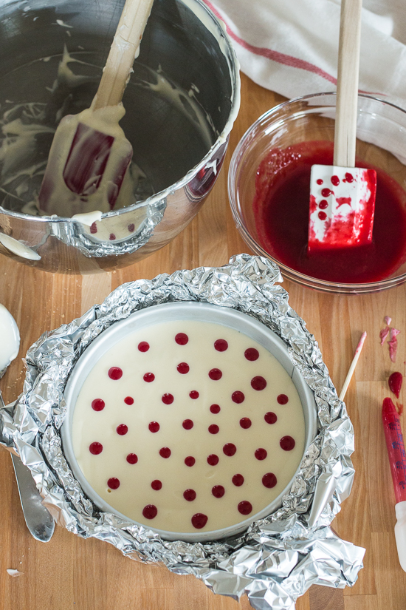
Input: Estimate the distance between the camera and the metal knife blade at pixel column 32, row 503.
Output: Around 81.0 centimeters.
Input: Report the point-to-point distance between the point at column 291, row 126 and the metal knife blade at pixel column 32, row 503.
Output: Around 47.5 centimeters.
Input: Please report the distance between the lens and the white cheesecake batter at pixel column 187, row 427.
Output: Around 82.8 centimeters.
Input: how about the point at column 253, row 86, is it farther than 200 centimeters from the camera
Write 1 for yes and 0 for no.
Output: 0
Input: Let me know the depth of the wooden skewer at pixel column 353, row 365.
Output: Around 86.2 centimeters.
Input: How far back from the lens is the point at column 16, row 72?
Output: Around 86.7 centimeters.
